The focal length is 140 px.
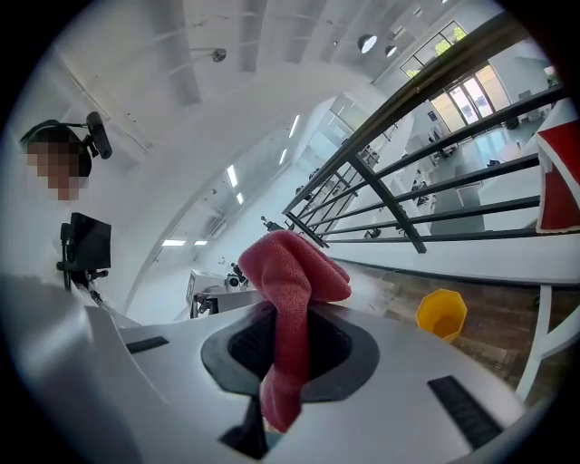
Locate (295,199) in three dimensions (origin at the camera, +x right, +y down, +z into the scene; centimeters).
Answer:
(3.7, -35.5, 144.0)

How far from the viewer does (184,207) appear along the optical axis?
5.412 ft

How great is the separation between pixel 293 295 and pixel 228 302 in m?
0.12

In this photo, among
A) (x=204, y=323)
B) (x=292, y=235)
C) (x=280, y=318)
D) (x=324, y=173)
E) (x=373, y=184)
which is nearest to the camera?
(x=204, y=323)

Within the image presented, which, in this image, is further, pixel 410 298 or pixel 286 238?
pixel 410 298

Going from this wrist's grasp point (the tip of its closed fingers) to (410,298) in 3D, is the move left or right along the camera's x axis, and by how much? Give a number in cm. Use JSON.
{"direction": "right", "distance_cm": 82.5}

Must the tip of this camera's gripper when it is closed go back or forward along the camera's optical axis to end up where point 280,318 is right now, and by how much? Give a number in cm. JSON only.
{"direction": "back", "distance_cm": 2.7}

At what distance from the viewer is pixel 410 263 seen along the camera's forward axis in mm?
827

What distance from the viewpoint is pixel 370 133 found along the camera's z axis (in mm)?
450

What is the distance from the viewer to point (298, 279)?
3.51 inches

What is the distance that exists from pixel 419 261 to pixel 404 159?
2.423ft

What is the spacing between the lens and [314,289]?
96 millimetres

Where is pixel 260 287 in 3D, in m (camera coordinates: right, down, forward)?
(-0.024, 0.041, 0.097)

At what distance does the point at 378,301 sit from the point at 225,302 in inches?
46.88

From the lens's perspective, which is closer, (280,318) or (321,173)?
(280,318)

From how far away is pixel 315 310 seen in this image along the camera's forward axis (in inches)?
3.23

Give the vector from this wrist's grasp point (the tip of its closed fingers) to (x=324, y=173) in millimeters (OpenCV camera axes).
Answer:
(219, -442, 734)

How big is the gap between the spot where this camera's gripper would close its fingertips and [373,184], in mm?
788

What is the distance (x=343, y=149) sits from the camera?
0.62 m

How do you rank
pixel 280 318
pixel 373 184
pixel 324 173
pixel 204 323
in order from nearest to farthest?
1. pixel 204 323
2. pixel 280 318
3. pixel 373 184
4. pixel 324 173

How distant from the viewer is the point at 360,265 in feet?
4.58

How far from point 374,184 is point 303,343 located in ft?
2.66

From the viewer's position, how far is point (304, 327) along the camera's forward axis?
0.08 meters

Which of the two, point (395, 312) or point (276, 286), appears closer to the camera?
point (276, 286)

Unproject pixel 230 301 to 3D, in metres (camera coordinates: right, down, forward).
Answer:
(-0.082, 0.091, 0.162)

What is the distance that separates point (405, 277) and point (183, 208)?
104.67 inches

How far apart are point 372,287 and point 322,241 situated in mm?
1089
